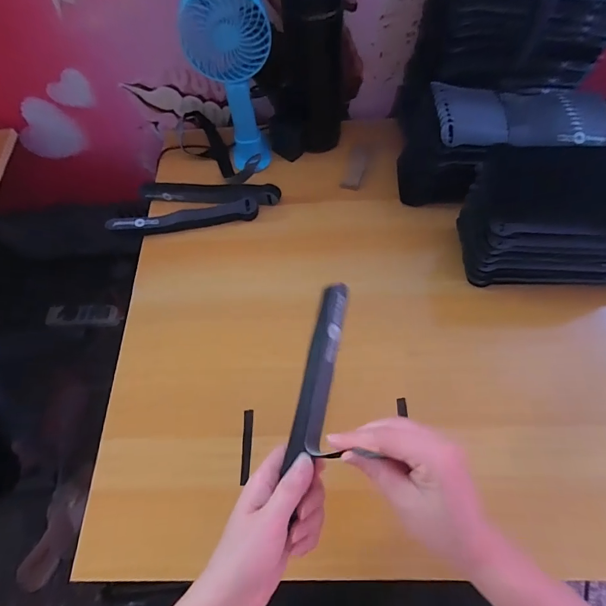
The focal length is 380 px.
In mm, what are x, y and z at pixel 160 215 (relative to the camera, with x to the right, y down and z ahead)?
(-202, -124, 541)

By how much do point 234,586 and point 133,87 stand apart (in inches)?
26.13

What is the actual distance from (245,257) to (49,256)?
0.755 m

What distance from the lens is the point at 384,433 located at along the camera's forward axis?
27.4 cm

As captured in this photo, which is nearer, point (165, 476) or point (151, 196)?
point (165, 476)

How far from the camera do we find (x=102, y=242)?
3.411 ft

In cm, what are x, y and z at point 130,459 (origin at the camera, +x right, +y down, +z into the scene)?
(-18.1, 16.4, 40.2)

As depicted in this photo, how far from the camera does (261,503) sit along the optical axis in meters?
0.286

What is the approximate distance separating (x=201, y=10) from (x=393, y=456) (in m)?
0.508

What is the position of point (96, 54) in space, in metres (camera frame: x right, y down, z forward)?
(-0.299, -0.361, 0.556)

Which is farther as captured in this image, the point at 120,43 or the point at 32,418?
the point at 32,418

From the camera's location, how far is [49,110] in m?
0.626

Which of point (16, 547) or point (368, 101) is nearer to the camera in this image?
point (368, 101)

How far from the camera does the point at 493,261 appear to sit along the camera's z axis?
1.390 feet

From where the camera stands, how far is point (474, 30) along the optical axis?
0.456m

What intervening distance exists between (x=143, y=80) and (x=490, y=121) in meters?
0.504

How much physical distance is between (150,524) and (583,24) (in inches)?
29.46

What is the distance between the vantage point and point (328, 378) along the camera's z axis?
0.318 m

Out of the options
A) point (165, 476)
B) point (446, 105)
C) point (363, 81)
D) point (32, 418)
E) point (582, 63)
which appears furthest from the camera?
point (32, 418)

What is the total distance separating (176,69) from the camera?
580 millimetres

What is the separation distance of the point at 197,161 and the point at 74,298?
646mm

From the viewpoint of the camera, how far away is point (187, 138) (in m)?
0.614

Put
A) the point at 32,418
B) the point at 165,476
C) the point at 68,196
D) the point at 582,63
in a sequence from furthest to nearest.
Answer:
the point at 68,196 → the point at 32,418 → the point at 582,63 → the point at 165,476
